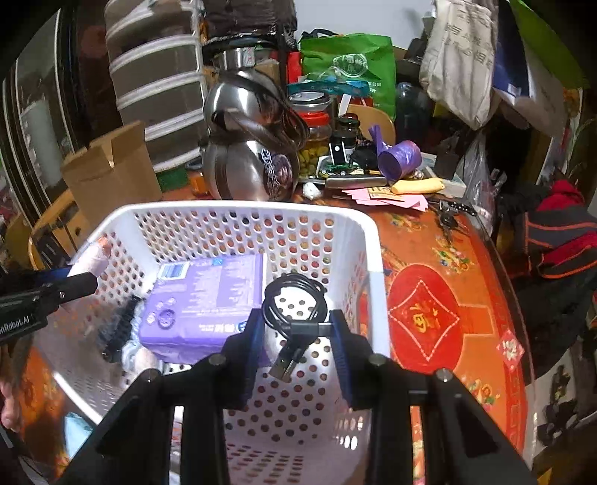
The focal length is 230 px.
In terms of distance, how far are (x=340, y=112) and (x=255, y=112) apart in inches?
25.14

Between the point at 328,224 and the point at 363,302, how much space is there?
0.267 feet

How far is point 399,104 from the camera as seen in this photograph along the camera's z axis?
2.371 ft

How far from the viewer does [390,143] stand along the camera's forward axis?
0.723 meters

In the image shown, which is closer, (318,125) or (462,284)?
(462,284)

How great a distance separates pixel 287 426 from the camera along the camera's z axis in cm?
16.9

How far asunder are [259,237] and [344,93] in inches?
31.31

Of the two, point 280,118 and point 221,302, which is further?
point 280,118

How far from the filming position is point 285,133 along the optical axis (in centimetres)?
26.5

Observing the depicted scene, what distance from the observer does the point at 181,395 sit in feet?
0.204

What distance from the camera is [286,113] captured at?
25.9 centimetres

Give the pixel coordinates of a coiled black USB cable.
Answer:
[294,298]

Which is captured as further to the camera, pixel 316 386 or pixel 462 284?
pixel 462 284

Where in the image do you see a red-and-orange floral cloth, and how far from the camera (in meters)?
(440,298), 0.265 meters

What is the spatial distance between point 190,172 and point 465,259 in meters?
0.548

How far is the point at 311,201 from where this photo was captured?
422mm

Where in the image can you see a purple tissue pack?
[209,298]

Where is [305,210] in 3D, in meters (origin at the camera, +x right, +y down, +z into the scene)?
(0.008, -0.041, 0.199)

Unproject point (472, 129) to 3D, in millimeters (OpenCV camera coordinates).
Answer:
(549, -395, 470)

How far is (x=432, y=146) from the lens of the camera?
2.332ft
